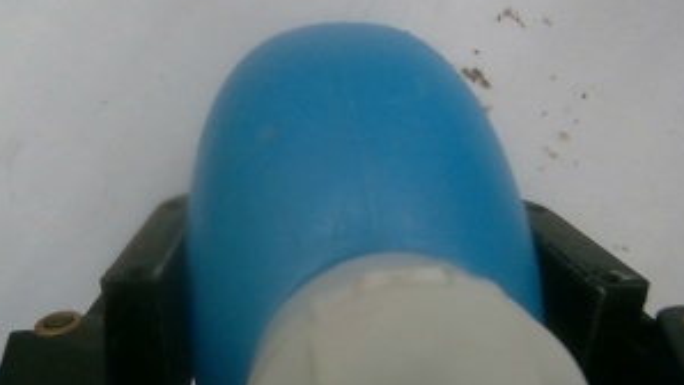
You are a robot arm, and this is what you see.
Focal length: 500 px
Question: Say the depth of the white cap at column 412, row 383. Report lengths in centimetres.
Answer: Somewhere near 5 centimetres.

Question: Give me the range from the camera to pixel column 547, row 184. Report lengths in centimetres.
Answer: It's about 26 centimetres away.

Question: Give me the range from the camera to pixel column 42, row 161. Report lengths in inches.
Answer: Its depth is about 9 inches.

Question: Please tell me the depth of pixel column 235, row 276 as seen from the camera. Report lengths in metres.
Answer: Close to 0.07 metres.

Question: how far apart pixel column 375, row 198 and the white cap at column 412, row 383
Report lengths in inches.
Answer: Roughly 1 inch.

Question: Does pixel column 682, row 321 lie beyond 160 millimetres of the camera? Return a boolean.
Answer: False

